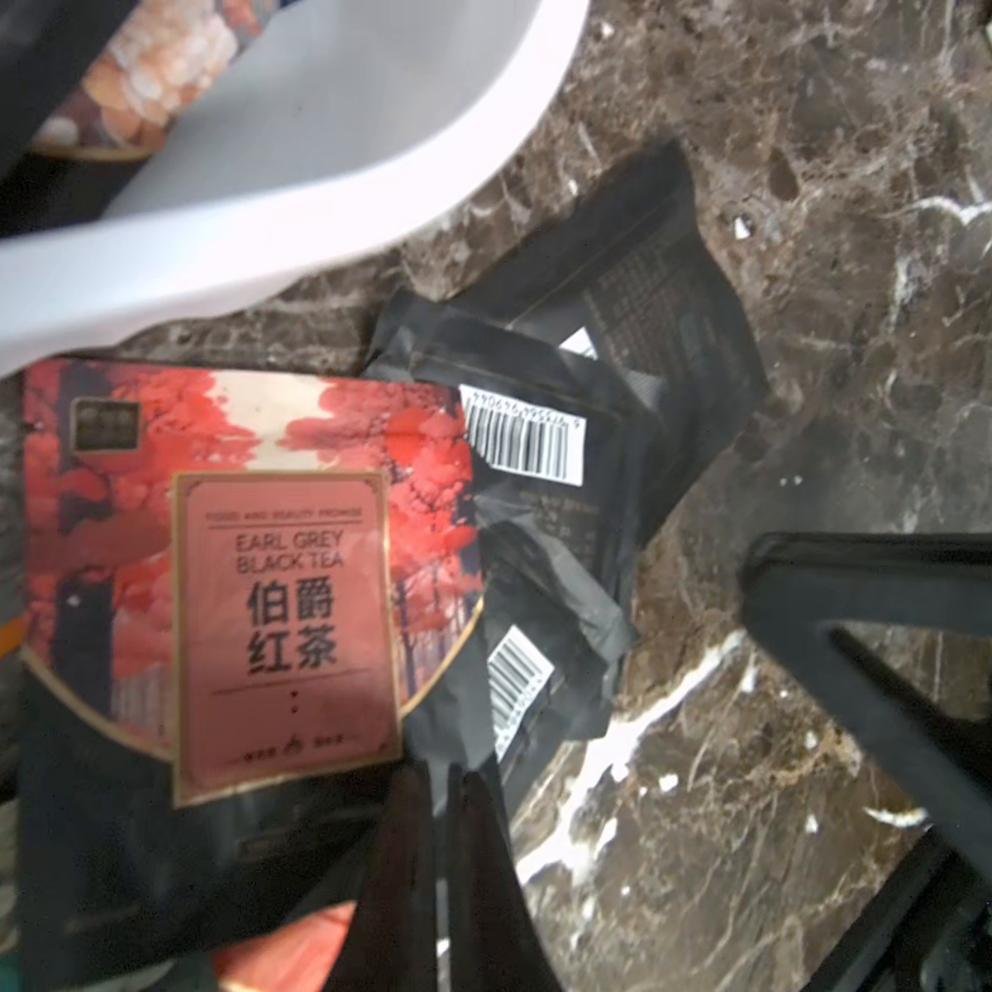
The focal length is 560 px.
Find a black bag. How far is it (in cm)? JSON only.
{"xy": [616, 287], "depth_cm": 14.6}
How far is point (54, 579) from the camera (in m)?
0.08
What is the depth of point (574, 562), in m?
0.14
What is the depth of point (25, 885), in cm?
7.9
